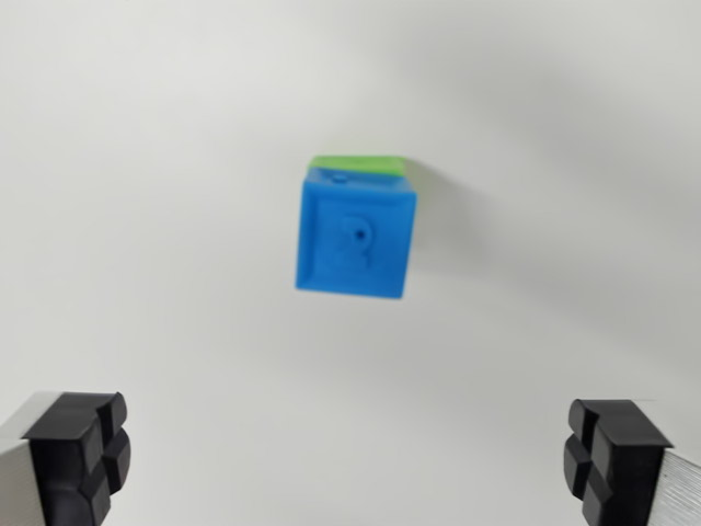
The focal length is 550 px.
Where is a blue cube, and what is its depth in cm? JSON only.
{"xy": [358, 199], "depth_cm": 26.0}
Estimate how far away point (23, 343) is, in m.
0.396
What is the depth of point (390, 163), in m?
0.325
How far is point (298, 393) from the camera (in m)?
0.406
